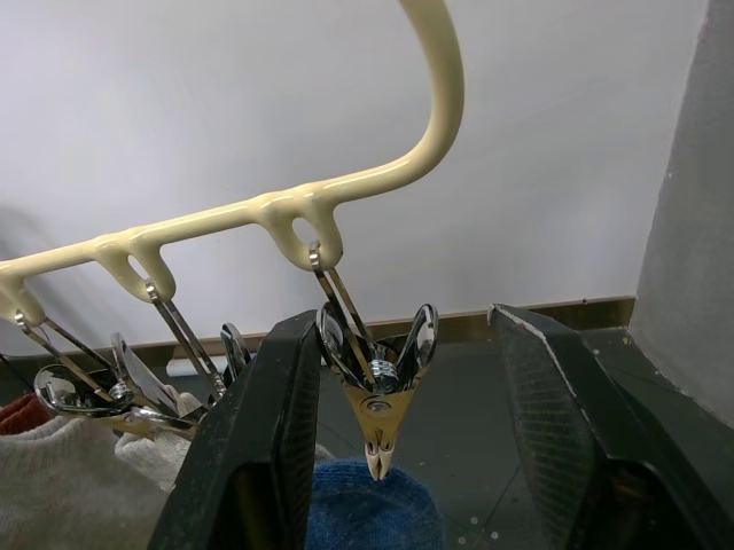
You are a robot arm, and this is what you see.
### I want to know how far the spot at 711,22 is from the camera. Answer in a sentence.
Its depth is about 58.3 centimetres.

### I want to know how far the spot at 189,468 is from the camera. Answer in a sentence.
Its depth is about 6.2 centimetres.

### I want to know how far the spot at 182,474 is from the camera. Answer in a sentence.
Its depth is about 6.2 centimetres.

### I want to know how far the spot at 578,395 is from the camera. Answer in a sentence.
Its depth is about 6.6 centimetres.

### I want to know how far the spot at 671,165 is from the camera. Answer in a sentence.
Its depth is about 72.5 centimetres.

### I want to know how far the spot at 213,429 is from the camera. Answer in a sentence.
Its depth is about 6.5 centimetres.

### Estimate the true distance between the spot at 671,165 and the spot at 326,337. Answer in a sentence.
That's roughly 82.5 centimetres.

